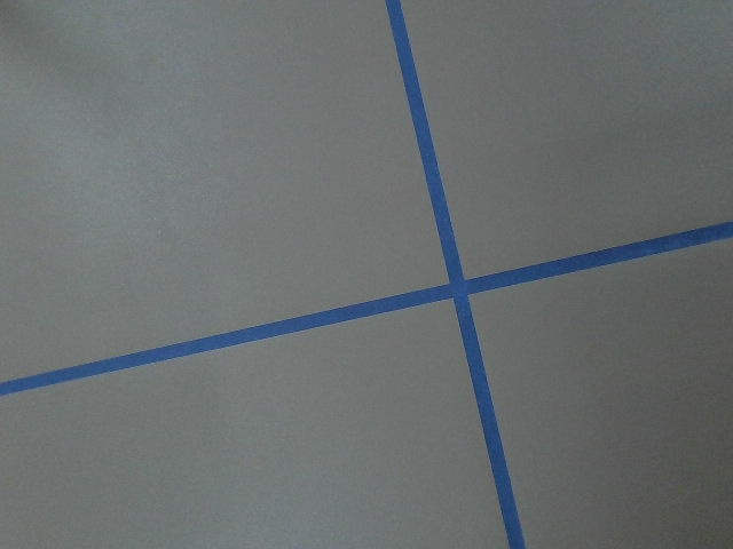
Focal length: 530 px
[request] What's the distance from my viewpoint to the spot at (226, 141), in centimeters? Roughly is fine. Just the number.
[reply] 39
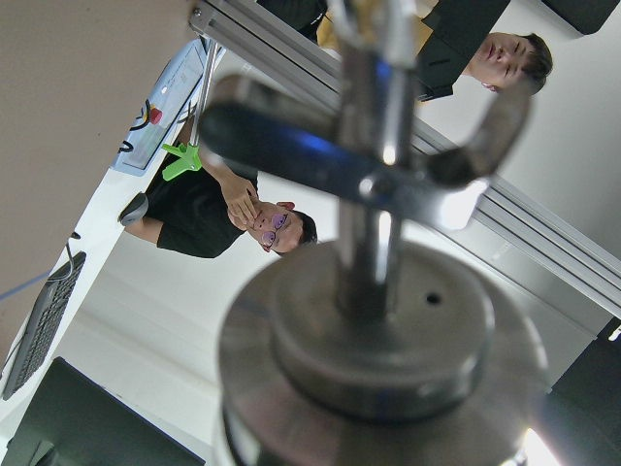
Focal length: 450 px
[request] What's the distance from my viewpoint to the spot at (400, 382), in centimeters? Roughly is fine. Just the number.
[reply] 11
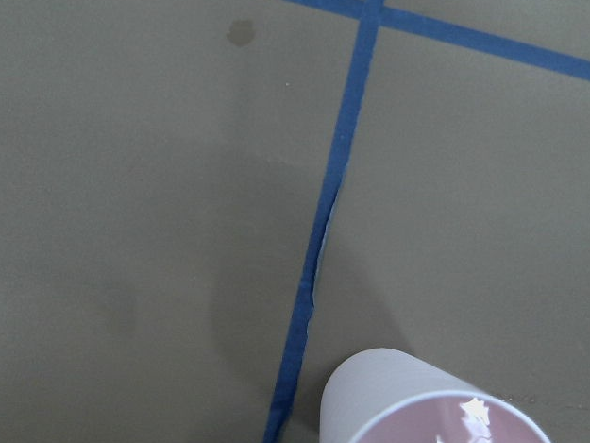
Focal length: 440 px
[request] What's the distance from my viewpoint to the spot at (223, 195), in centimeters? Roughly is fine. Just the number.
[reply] 21
